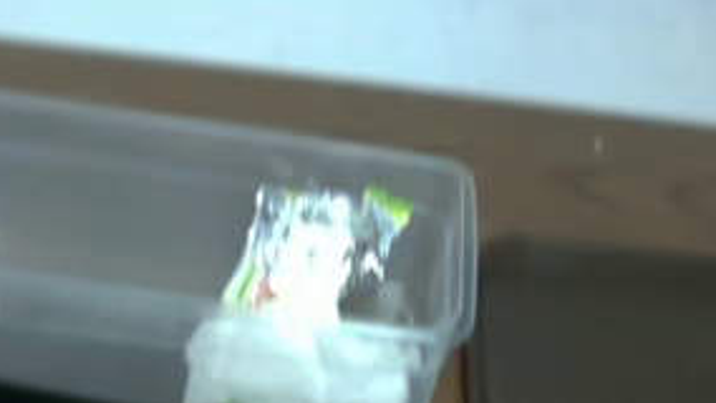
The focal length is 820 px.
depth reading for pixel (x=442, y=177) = 44 centimeters.
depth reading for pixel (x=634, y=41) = 65 centimeters.
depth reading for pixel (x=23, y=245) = 50 centimeters.
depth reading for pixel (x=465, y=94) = 69 centimeters.
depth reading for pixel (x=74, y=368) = 40 centimeters.
